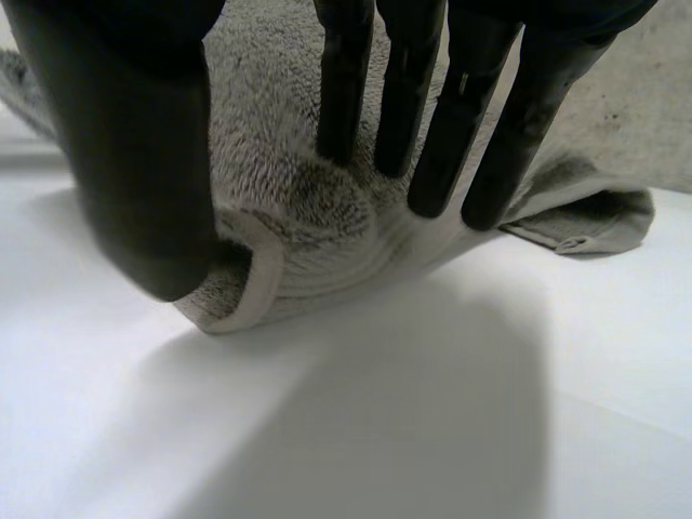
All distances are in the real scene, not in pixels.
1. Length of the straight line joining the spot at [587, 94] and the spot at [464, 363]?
Straight line: 554 millimeters.
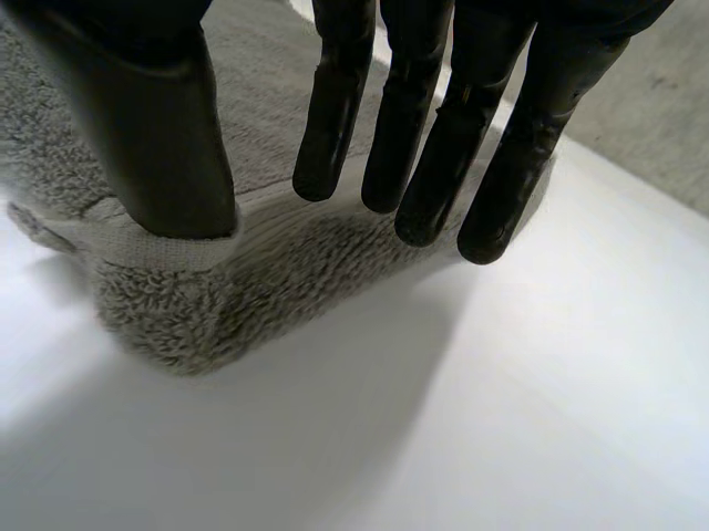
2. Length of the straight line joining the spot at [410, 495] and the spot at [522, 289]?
Straight line: 129 millimeters.
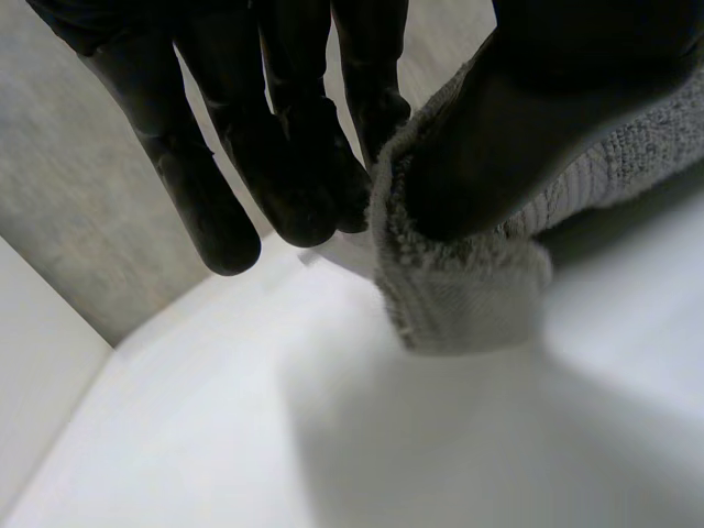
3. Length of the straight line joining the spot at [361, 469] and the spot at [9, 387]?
Straight line: 410 millimeters.
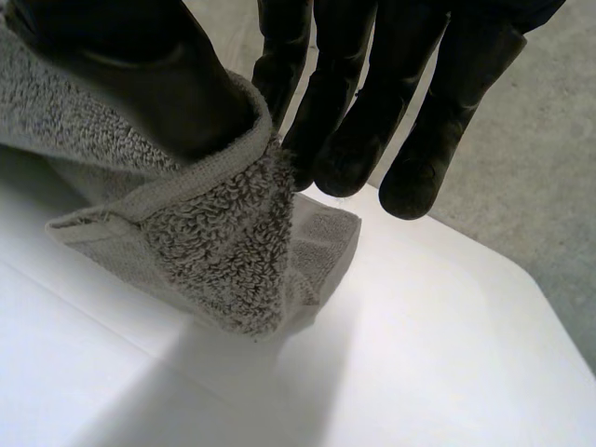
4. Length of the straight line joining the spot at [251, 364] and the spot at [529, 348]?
Straight line: 323 millimeters.
